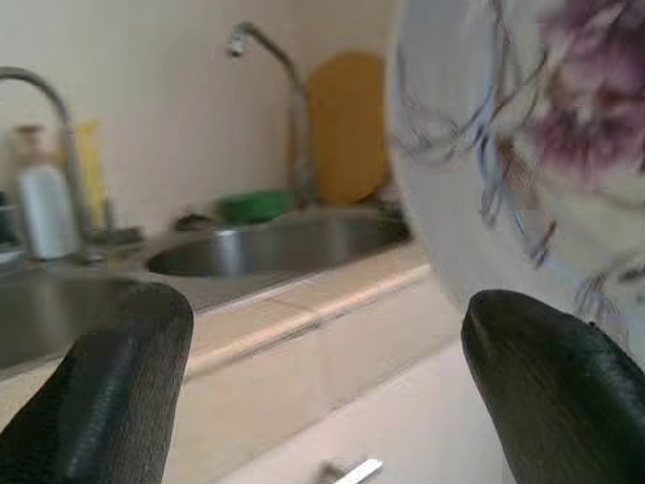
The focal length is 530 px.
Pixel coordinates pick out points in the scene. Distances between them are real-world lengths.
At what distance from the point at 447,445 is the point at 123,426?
1.854 ft

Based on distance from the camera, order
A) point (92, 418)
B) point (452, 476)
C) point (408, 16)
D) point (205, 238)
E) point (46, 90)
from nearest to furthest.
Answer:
point (92, 418) < point (408, 16) < point (452, 476) < point (46, 90) < point (205, 238)

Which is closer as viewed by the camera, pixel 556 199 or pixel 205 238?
pixel 556 199

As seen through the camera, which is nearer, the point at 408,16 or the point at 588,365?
the point at 588,365

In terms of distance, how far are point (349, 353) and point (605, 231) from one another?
0.994 feet

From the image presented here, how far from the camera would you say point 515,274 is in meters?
0.180

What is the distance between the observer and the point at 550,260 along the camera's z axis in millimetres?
177

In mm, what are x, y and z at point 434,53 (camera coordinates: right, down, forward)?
(36, -62, 175)

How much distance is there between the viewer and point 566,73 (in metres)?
0.169

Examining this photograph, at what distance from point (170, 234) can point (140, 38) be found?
335 millimetres

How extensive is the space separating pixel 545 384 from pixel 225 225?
0.875 metres

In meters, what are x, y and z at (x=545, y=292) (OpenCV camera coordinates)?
(0.072, 0.017, 0.174)

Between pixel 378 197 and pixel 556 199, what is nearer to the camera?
pixel 556 199

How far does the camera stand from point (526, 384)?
0.261 feet

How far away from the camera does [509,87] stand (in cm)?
17.7

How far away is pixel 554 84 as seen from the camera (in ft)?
0.562

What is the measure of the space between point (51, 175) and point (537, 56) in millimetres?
742

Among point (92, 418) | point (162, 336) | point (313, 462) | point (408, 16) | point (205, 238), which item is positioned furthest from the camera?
point (205, 238)

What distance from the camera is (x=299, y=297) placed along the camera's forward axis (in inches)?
17.99

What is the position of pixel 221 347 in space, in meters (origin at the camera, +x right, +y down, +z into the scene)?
(-0.071, 0.073, 0.364)

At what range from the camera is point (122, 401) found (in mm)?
64

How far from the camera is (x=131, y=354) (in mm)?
71

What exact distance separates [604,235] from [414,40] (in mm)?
87
